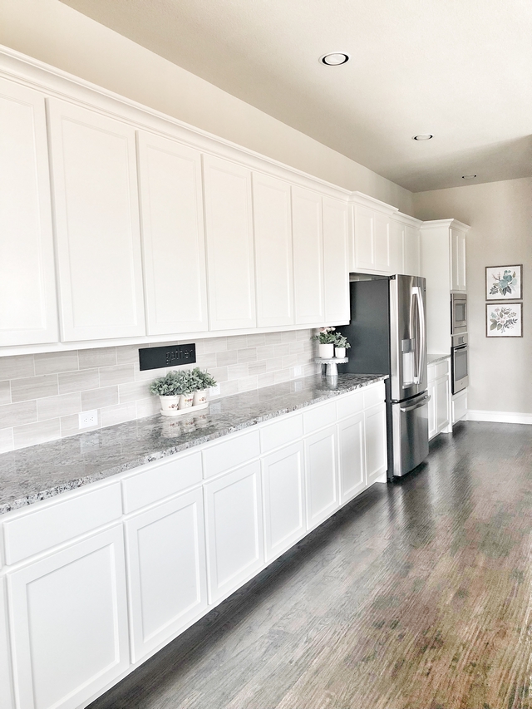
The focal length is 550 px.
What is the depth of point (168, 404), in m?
2.916
